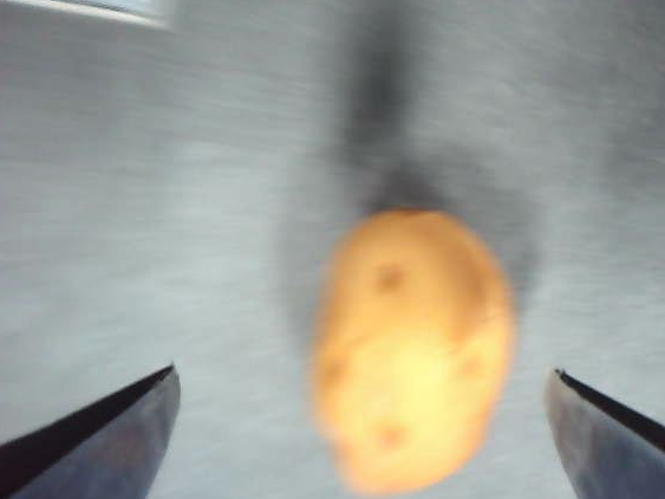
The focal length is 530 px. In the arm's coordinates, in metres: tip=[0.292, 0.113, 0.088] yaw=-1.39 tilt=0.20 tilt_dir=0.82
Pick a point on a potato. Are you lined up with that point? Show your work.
Potato: at (414, 345)
Going straight down, the gripper lands at: (382, 345)
Error right in the picture ≈ 0.010 m
Error up in the picture ≈ 0.001 m
Picture right, in the arm's axes = (cos(yaw), sin(yaw)) = (cos(-1.39), sin(-1.39)) = (0.180, -0.984)
Picture up, in the arm's axes = (-sin(yaw), cos(yaw)) = (0.984, 0.180)
Move = error right × picture right + error up × picture up = 0.010 × (0.180, -0.984) + 0.001 × (0.984, 0.180) = (0.003, -0.010) m
Goal = tip + move = (0.292, 0.113) + (0.003, -0.010) = (0.295, 0.103) m
Length of the move = √(0.003² + (-0.010)²) = 0.010 m
Lined up (within 0.02 m)? 0.010 < 0.02, so yes
